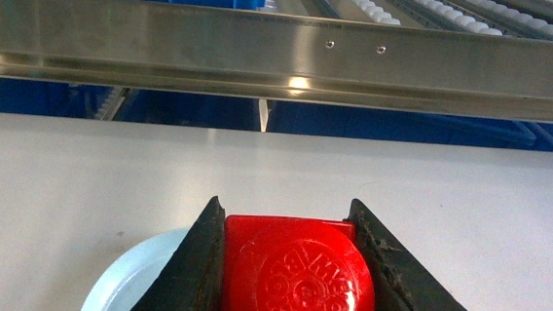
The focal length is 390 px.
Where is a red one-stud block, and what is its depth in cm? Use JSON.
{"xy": [298, 288], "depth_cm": 7.0}
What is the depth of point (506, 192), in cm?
49.6
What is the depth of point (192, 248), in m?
0.07
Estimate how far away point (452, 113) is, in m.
0.48
